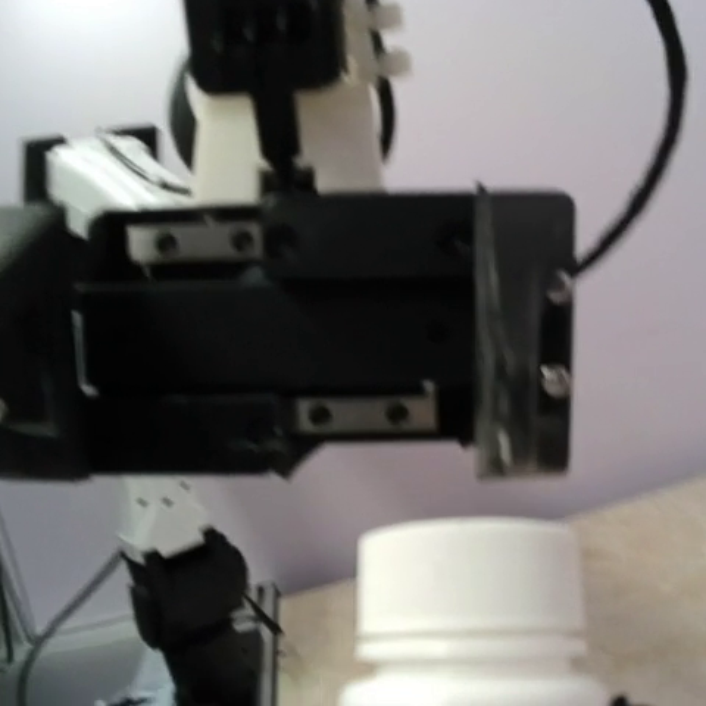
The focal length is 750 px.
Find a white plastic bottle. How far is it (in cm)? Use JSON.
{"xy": [472, 606], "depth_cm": 7.7}
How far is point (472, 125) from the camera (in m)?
0.79
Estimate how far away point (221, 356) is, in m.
0.18
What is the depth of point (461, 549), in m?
0.08
